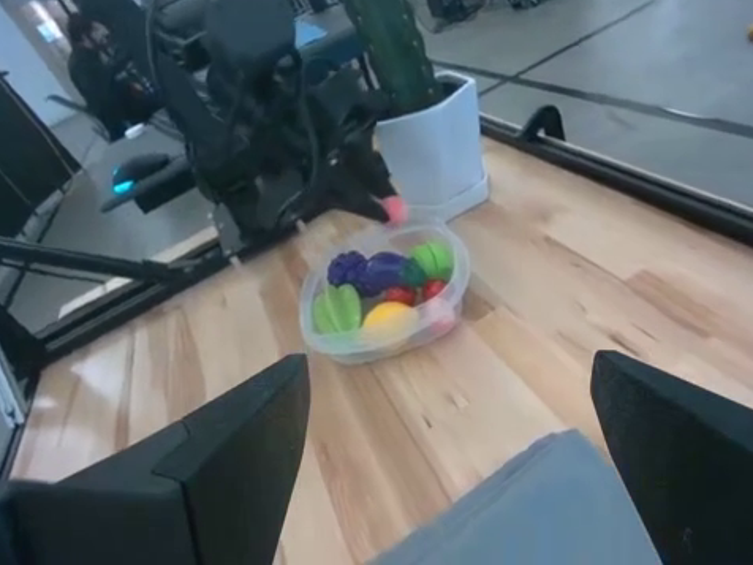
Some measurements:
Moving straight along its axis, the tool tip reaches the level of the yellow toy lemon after 13 inches.
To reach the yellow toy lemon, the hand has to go left.
